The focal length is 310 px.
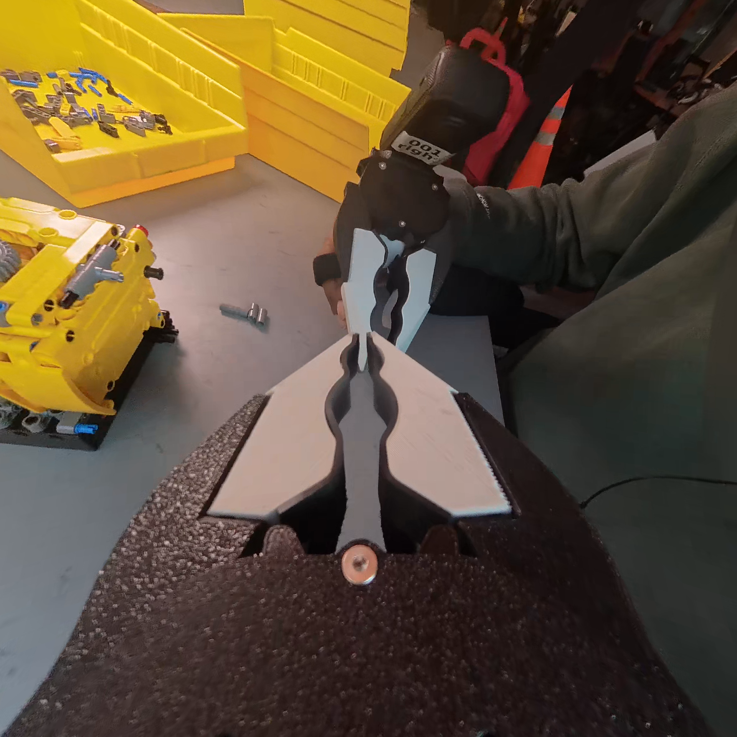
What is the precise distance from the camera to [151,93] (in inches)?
15.86

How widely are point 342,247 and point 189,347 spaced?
145 millimetres

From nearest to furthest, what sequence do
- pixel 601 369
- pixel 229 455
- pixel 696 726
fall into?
pixel 696 726, pixel 229 455, pixel 601 369

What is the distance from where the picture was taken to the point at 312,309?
304 mm

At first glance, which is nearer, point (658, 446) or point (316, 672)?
point (316, 672)

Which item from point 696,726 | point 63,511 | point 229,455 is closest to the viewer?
point 696,726

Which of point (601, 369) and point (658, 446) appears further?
point (601, 369)

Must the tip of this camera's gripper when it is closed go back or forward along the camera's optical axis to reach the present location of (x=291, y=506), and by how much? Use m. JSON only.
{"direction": "back", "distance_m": 0.088}

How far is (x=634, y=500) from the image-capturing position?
0.18 metres

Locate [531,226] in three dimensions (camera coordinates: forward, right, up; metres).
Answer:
(0.337, 0.177, 0.154)

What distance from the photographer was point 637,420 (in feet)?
0.62

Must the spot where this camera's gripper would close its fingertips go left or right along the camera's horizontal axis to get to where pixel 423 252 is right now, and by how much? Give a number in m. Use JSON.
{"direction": "right", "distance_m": 0.042}

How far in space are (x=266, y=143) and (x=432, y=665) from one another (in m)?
0.52

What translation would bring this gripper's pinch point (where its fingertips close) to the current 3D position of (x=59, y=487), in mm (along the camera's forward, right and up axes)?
(23, -176, -82)

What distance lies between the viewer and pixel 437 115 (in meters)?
0.17

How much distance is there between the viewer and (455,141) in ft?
0.62

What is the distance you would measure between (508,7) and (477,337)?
18.317 feet

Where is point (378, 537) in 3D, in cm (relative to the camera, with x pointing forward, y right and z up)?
(20.6, 0.7, -11.3)

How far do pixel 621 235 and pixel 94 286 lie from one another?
0.42m

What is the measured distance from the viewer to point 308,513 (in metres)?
0.07

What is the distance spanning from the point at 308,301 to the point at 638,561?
303 mm

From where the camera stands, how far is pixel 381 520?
21.2cm

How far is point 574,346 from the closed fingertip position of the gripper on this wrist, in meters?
0.20

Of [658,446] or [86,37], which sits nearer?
[658,446]

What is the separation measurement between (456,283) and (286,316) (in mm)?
195

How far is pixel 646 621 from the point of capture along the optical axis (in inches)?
6.25

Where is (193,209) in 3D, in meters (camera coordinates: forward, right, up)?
(0.337, -0.191, 0.174)
